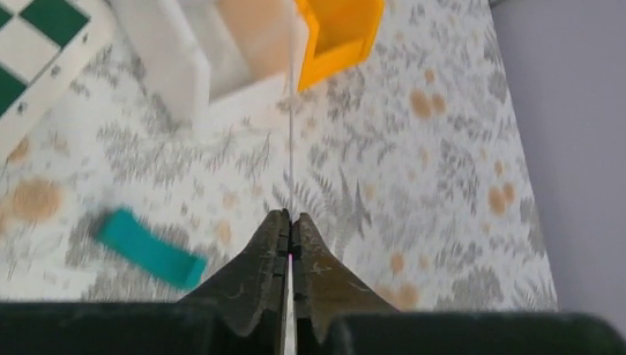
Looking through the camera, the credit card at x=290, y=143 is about 0.47 metres away.
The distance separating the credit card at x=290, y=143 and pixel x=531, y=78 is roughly 0.52 metres.
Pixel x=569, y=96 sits 0.76 metres from the camera.
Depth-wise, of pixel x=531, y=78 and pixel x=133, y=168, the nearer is pixel x=133, y=168.
